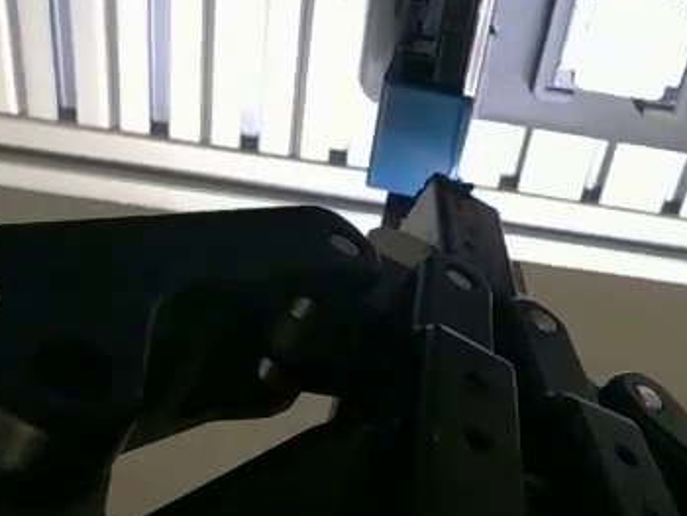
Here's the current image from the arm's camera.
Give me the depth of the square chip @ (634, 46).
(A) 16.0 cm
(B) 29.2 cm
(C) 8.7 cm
B
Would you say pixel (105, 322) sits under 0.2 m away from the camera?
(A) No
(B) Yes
B
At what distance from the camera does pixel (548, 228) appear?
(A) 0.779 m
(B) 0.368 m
B
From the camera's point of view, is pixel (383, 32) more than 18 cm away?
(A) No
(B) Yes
B
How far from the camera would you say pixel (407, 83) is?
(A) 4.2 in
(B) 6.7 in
B
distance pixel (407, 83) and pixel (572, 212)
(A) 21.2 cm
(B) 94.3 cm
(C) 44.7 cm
A
